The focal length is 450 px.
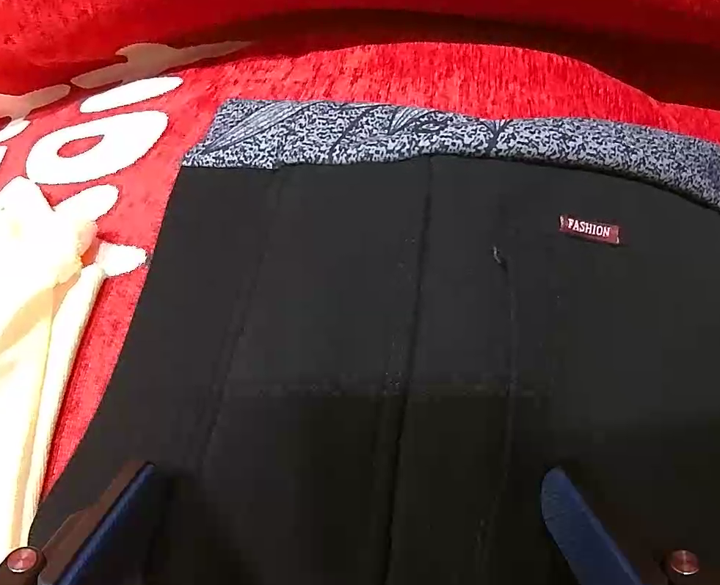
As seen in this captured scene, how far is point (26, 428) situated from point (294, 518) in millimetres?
112

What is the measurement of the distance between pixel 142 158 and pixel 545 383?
0.712ft

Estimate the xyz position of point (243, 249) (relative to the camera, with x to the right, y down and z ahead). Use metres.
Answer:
(-0.037, -0.014, 0.143)

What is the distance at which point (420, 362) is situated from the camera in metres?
0.12

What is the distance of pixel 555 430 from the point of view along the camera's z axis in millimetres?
109

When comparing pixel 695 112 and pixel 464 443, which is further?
pixel 695 112

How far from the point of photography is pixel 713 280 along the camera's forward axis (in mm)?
121

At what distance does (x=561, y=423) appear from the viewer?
0.359 feet

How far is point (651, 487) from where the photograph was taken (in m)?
0.10

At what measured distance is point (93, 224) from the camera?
18.6 centimetres

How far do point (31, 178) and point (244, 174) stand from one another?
196 millimetres

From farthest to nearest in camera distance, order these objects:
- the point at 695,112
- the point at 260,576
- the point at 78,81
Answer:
the point at 78,81, the point at 695,112, the point at 260,576

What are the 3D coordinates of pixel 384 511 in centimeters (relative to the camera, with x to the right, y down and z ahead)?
(0.6, 5.5, 10.5)

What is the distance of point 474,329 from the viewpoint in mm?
123

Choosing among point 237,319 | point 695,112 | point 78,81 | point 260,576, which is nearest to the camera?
point 260,576

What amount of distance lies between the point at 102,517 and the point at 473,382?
0.10 metres

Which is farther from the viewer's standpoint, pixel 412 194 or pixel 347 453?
pixel 412 194

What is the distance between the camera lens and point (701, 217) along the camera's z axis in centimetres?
12.8

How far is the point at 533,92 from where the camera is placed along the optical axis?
0.20 metres

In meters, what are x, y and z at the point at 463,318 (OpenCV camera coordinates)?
(0.029, 0.007, 0.124)

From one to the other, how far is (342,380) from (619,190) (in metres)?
0.11

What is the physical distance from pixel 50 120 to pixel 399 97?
29.5 centimetres
